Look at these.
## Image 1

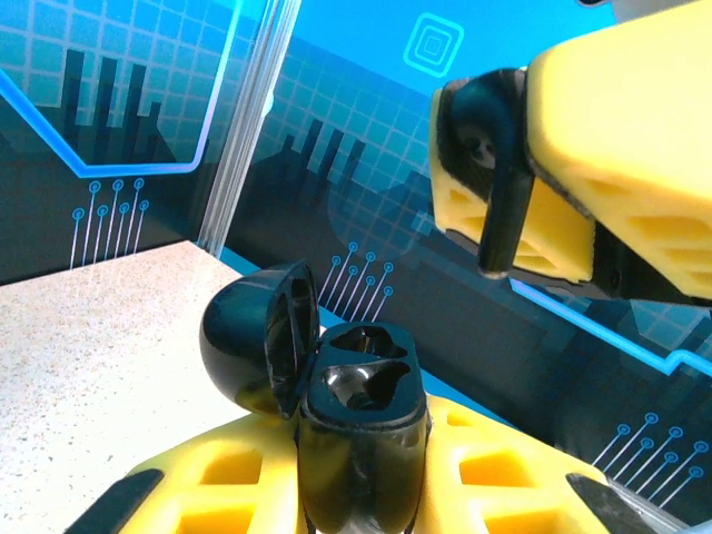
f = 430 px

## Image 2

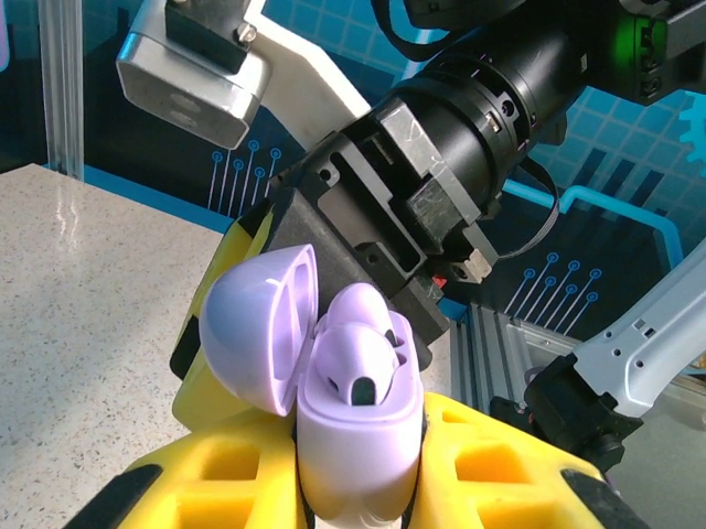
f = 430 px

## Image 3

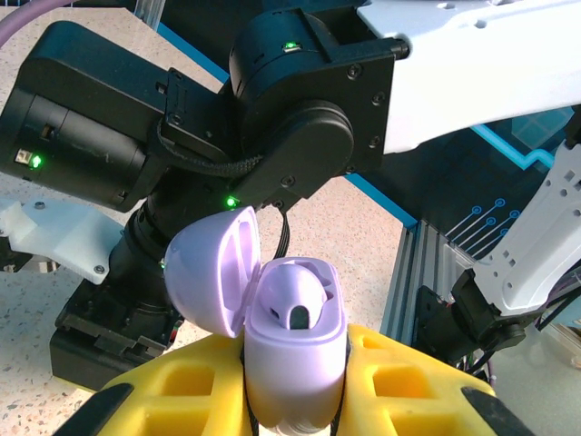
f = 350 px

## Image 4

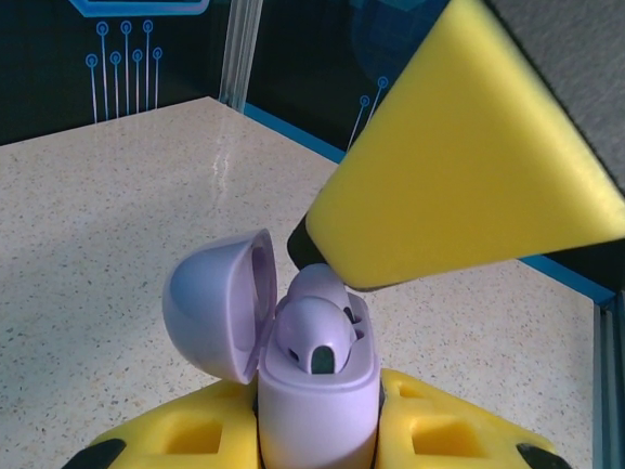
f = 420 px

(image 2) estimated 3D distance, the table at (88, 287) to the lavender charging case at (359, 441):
53.3 centimeters.
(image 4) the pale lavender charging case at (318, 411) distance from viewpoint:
6.0 centimeters.
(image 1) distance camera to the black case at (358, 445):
6.1 centimeters.
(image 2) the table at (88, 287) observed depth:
49.4 centimeters.
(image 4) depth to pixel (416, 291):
48.9 centimeters.
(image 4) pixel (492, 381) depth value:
40.9 centimeters.
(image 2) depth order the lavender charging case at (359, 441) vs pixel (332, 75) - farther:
Pixel (332, 75).
